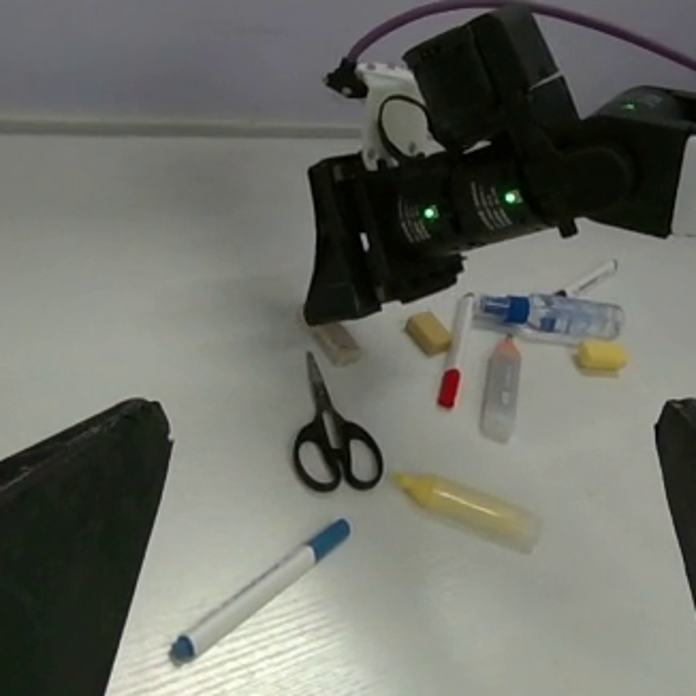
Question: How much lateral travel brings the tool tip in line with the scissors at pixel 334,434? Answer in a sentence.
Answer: The left-right offset of the scissors at pixel 334,434 with respect to the end effector is 63 mm to the left.

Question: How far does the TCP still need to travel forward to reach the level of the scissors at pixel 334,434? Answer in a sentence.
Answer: The remaining forward travel before the fingers are even with the scissors at pixel 334,434 is 206 mm.

